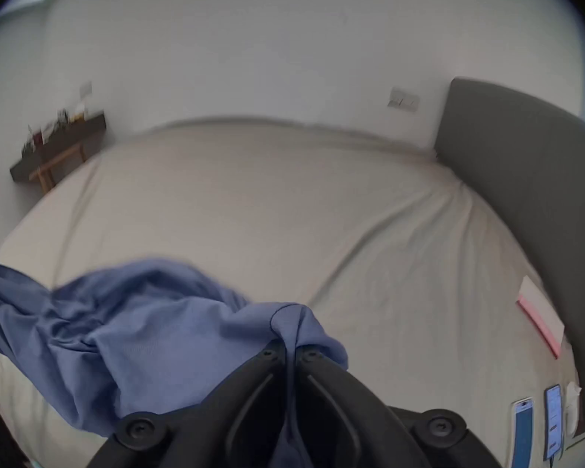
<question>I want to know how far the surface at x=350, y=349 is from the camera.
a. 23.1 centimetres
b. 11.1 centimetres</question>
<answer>a.</answer>
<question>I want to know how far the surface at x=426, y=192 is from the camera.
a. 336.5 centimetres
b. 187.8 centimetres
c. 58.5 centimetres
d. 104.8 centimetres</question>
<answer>c.</answer>
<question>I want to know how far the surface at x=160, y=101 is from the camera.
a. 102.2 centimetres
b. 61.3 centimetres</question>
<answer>a.</answer>
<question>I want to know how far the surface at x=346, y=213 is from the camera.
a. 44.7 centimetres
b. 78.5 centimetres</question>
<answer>a.</answer>
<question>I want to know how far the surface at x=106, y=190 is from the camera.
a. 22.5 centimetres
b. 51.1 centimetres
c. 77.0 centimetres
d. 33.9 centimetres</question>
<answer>b.</answer>
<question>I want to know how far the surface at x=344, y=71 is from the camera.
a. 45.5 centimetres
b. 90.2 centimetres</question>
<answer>b.</answer>
